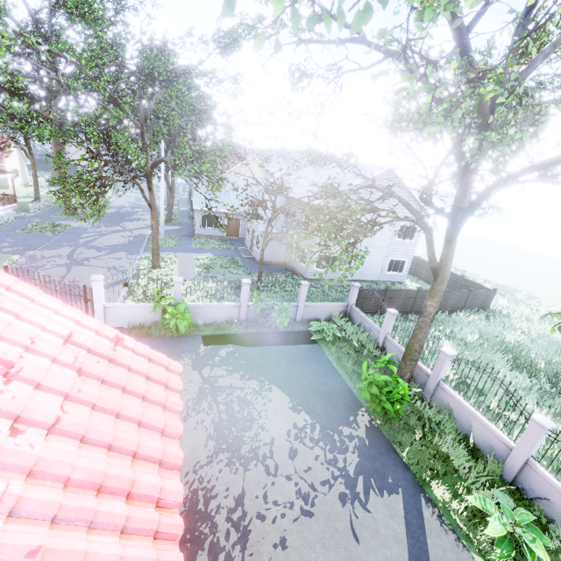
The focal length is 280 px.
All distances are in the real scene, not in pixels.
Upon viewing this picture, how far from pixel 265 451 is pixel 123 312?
9025mm

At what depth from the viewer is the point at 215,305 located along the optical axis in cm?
1436

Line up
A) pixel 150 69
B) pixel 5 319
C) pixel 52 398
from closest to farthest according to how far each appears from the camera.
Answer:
1. pixel 52 398
2. pixel 5 319
3. pixel 150 69

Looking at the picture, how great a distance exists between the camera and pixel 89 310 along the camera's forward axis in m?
14.2

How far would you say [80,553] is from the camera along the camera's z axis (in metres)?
2.79

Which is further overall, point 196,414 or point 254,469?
point 196,414

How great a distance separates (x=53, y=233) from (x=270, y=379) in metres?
24.8

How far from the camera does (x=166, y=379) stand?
19.0 feet

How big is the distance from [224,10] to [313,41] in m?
8.97

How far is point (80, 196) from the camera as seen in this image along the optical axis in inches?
600

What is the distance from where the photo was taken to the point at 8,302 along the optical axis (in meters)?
4.42

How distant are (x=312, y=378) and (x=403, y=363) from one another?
152 inches

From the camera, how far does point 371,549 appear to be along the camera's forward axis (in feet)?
21.9

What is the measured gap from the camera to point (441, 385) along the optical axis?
436 inches

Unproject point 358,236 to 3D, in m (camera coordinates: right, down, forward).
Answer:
(2.65, -1.51, 9.59)

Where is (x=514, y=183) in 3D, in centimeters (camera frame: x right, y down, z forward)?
(640, -265, 766)

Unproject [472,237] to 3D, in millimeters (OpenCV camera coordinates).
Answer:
(50101, -11121, 73375)

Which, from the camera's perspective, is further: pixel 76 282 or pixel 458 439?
pixel 76 282

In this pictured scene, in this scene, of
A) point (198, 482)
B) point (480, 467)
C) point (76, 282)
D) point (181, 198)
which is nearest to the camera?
point (198, 482)

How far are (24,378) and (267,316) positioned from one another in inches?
442

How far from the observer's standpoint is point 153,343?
12586mm

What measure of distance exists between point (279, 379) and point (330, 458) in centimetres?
363

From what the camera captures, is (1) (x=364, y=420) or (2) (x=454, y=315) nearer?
(1) (x=364, y=420)
